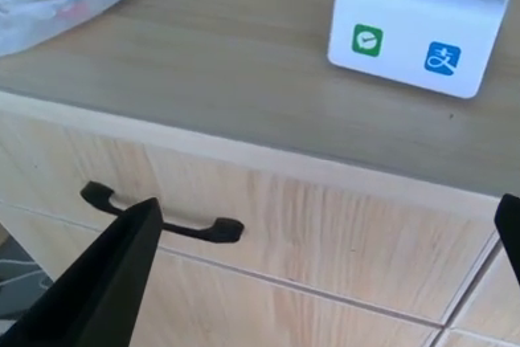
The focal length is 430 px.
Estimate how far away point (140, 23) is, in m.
0.309
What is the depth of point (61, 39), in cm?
30.3
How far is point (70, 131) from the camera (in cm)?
28.3
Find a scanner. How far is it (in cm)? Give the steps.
Position in the image: (417, 39)
Edge pixels: (328, 45), (494, 45)
Size in the image = 494 - 328 = 166 px
True size ≈ 9.3 cm
Distance = focal length × true size / size in the image = 430 × 9.3 / 166 = 24.1 cm
